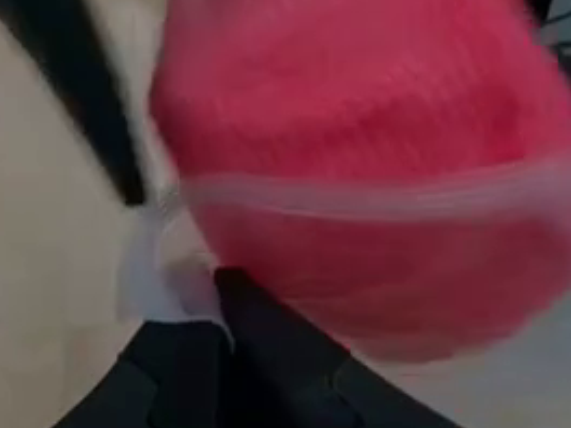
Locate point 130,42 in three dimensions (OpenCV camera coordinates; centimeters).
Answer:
(-8.0, -8.9, 35.2)

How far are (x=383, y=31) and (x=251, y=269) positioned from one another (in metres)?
0.038

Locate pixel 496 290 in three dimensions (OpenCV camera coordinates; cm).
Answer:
(3.0, 1.1, 11.1)

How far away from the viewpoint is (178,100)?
0.098 meters

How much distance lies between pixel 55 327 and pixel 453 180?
163 mm

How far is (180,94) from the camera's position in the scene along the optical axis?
98 millimetres

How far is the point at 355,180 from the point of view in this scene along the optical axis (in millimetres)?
99

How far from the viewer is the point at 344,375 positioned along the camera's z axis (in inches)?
2.89

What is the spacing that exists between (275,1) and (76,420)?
6.0 cm

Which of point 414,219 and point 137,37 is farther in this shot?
point 137,37

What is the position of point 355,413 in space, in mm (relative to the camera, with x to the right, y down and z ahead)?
(6, 18, 66)

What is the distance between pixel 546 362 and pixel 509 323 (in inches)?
5.00

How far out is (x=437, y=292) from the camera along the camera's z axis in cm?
11.0

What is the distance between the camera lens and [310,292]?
10.7cm

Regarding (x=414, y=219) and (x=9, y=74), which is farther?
(x=9, y=74)

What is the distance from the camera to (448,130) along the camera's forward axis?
98 mm

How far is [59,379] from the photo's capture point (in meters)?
0.211

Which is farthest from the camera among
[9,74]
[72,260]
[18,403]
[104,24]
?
[104,24]

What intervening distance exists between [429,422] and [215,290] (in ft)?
0.126

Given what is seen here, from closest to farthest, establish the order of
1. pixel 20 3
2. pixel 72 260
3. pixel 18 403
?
pixel 20 3
pixel 18 403
pixel 72 260

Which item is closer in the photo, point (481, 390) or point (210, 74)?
point (210, 74)

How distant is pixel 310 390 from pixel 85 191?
0.218 meters

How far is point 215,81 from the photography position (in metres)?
0.096
